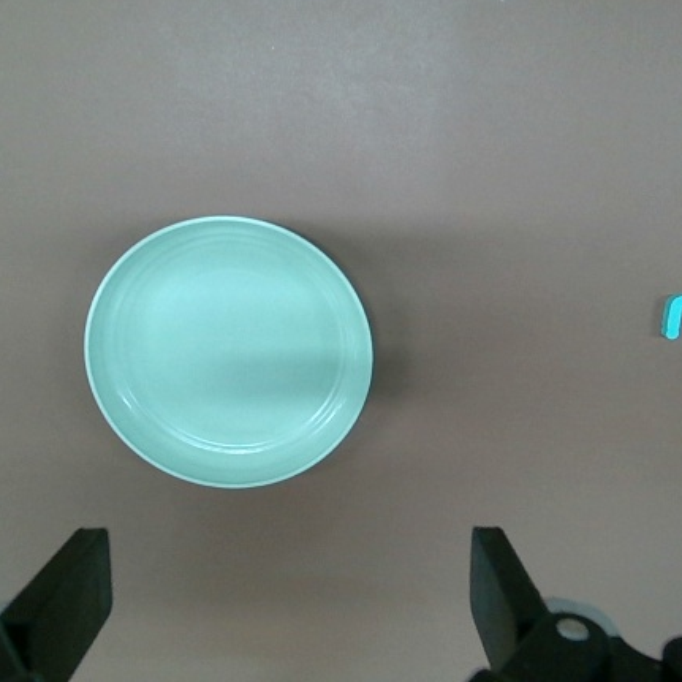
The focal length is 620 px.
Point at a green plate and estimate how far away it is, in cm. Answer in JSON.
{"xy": [228, 337], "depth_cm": 44.1}
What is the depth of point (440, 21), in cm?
39.2
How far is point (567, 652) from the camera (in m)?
0.098
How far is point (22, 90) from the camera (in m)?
0.399
